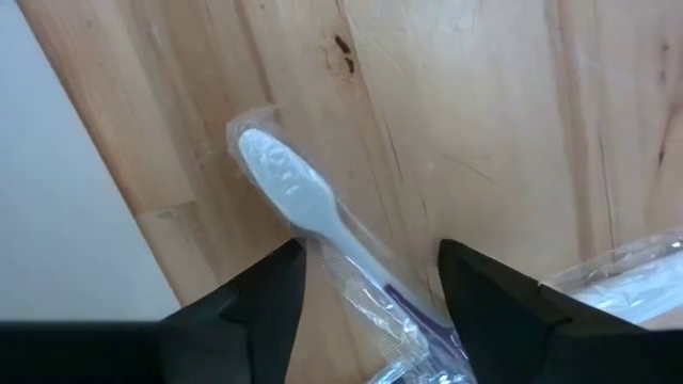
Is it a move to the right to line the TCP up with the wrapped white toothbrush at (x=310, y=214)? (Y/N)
N
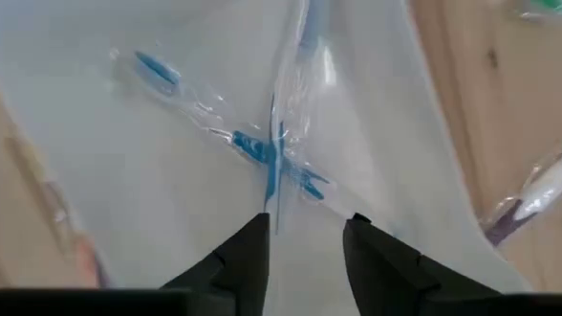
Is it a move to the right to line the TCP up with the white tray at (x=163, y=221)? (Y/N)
N
